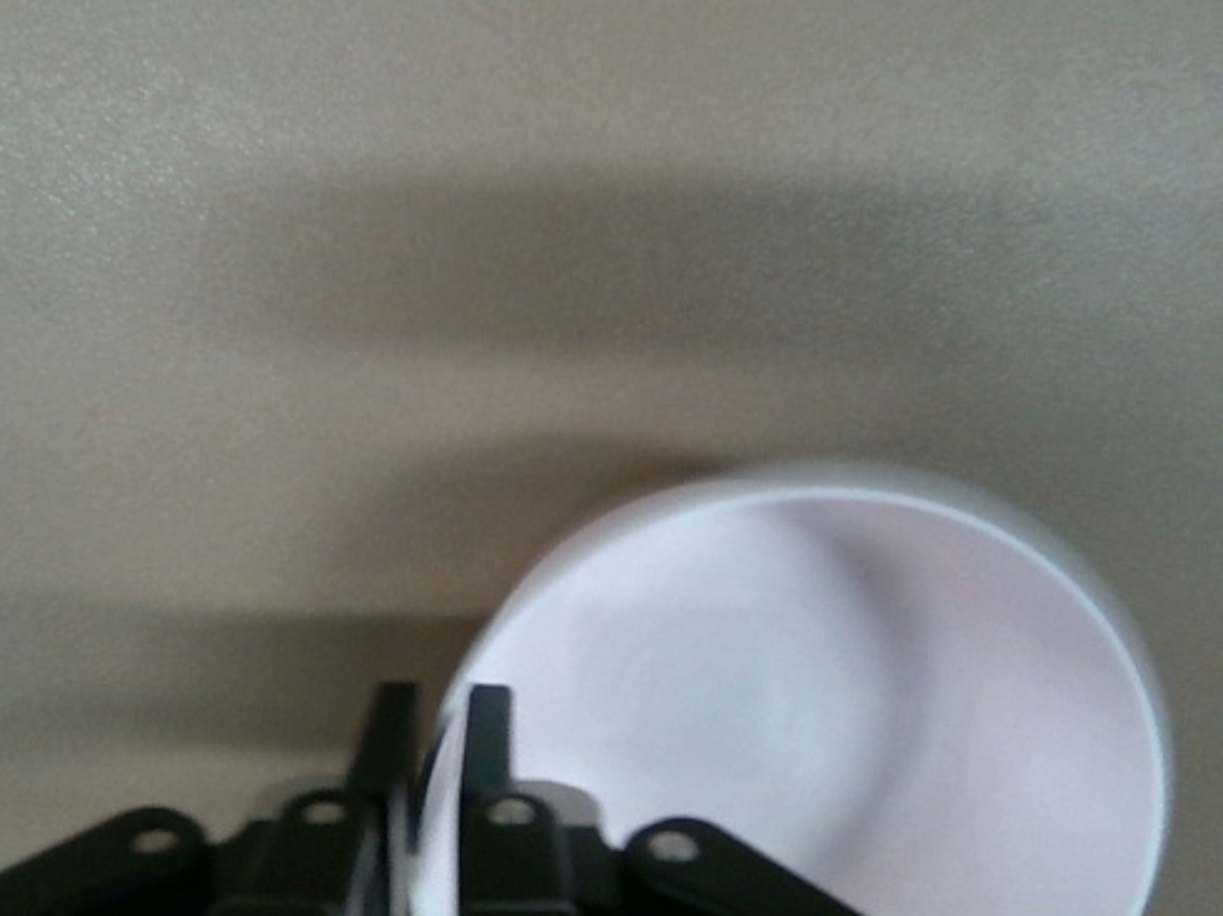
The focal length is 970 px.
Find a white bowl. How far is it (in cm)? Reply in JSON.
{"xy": [847, 665], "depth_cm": 17.1}
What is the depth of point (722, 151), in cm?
17.2
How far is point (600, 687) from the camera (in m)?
0.173
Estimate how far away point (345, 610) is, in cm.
18.3
